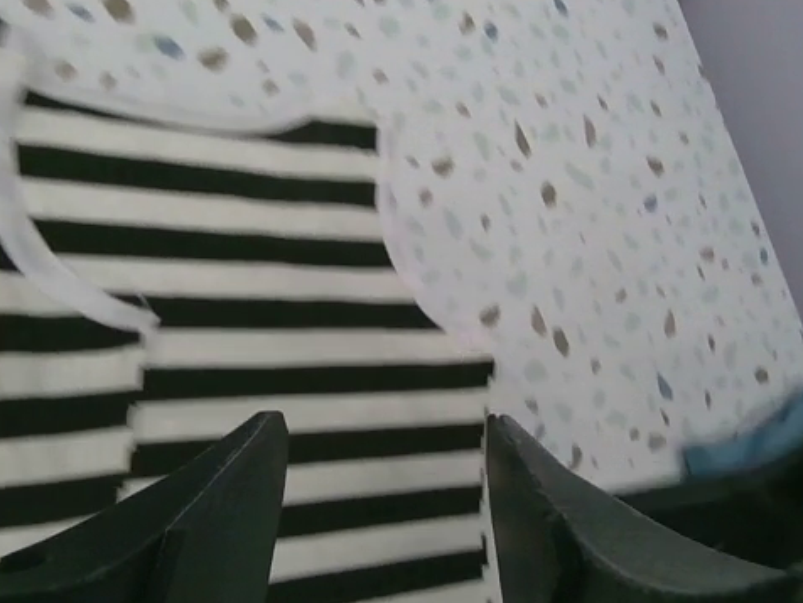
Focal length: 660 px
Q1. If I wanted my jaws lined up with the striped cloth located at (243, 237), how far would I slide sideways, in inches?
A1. 3.6 inches left

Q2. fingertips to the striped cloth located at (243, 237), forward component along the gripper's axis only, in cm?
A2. Approximately 20.1 centimetres

